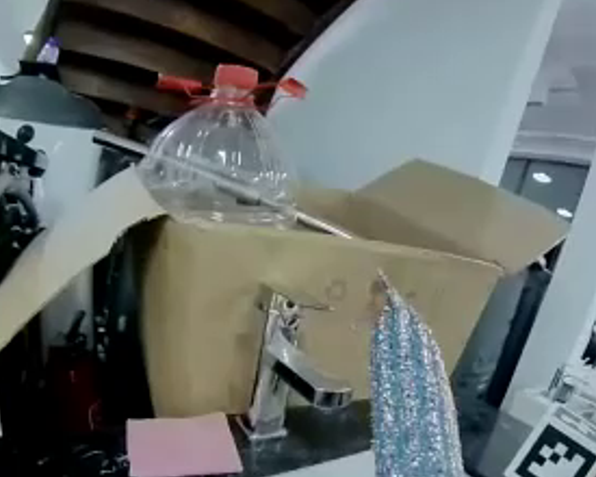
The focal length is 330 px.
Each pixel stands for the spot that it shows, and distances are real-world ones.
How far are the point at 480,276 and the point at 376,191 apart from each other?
1.656 ft

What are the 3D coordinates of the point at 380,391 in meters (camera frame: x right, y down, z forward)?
(0.021, 0.042, 0.083)

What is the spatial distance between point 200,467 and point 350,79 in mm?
1710

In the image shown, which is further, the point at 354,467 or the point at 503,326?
the point at 503,326

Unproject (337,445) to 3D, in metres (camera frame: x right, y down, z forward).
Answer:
(0.032, 0.246, 0.347)

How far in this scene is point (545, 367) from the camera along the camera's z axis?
1.142 m

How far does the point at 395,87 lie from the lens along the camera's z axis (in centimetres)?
131.8

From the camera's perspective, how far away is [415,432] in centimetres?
7.0

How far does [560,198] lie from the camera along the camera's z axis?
4210 millimetres

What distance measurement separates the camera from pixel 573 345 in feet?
3.487

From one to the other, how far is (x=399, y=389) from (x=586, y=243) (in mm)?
1671

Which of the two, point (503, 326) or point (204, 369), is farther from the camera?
point (503, 326)

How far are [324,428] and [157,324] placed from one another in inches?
9.55

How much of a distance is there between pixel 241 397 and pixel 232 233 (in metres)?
0.203

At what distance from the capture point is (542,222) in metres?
0.638

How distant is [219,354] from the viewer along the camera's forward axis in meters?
0.379

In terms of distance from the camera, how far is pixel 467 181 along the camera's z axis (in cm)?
86.6

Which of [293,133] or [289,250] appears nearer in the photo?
[289,250]

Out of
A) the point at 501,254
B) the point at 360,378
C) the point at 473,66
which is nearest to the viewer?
the point at 360,378

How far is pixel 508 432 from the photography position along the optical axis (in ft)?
1.375

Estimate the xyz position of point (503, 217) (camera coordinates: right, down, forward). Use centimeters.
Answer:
(46.5, -7.9, 69.1)

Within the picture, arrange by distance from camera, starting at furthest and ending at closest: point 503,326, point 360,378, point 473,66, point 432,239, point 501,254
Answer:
point 503,326 → point 473,66 → point 432,239 → point 501,254 → point 360,378

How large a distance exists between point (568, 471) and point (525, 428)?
0.424m
